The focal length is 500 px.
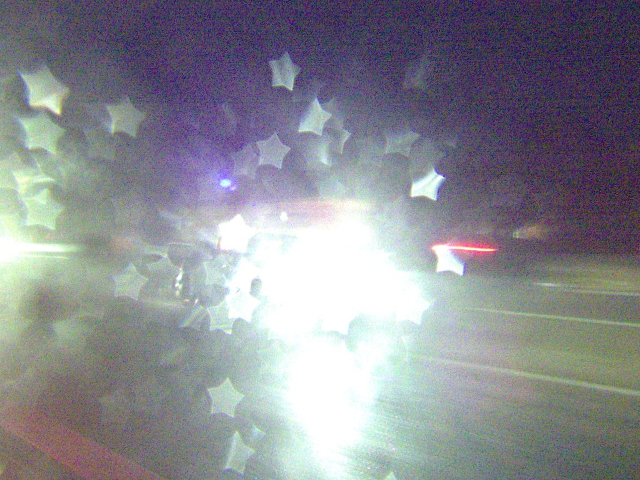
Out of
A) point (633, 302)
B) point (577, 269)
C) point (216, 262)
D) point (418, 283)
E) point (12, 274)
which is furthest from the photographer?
point (12, 274)

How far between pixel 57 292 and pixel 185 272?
202 inches

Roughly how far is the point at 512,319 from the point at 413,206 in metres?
36.9

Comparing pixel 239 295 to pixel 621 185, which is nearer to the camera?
pixel 239 295

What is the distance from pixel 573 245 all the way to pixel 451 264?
3.06 metres

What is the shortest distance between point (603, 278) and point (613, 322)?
4975 mm

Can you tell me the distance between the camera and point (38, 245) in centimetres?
3651

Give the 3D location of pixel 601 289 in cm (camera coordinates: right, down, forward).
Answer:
(639, 109, 1222)

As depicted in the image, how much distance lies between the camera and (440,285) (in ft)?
42.8

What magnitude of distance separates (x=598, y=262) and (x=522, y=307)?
445 centimetres

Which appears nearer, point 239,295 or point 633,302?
point 239,295

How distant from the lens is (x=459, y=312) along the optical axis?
913cm

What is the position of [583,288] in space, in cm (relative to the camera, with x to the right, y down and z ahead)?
(616, 109, 1250)

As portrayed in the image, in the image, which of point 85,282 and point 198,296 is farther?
point 85,282

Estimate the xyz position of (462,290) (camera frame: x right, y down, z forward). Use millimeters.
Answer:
(3226, 1114, 11908)

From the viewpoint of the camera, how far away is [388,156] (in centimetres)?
7204

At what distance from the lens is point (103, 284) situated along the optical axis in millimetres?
13997

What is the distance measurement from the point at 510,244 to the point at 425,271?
7.94ft

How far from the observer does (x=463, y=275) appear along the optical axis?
14.3 meters

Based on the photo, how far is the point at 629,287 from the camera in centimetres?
1205

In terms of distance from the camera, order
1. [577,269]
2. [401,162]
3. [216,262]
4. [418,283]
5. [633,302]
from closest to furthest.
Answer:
1. [216,262]
2. [633,302]
3. [577,269]
4. [418,283]
5. [401,162]

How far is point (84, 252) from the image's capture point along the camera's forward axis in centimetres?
2694

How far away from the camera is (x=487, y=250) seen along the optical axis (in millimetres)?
16974
